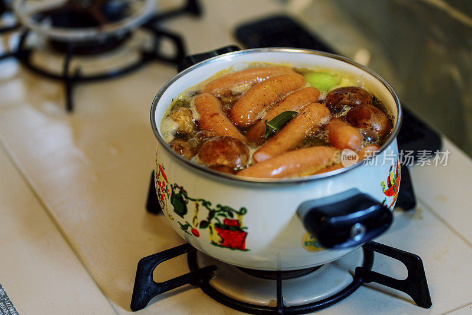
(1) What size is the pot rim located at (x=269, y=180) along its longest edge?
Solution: around 20.7 cm
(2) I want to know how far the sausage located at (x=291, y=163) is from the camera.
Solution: around 63.3 cm
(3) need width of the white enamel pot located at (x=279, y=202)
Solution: around 20.4 cm
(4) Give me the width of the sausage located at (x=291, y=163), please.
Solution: around 2.2 cm
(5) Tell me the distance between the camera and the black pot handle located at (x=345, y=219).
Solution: around 58.3 cm
